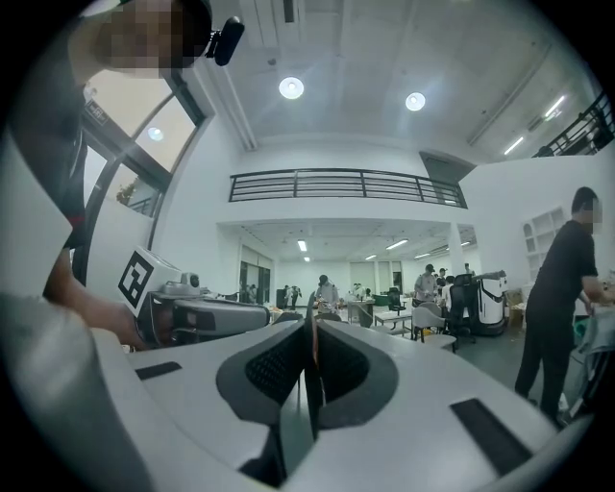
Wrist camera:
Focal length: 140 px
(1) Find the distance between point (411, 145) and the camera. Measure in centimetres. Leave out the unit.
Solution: 372.7
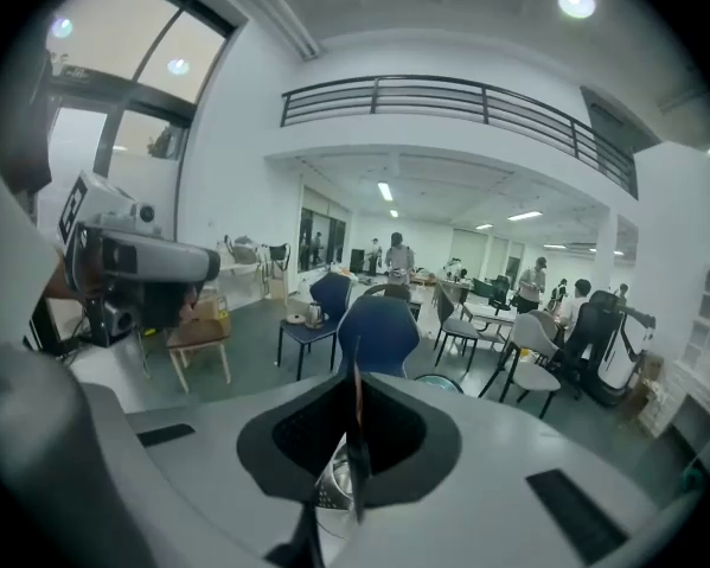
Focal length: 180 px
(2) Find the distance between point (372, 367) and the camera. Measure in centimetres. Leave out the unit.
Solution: 109.5
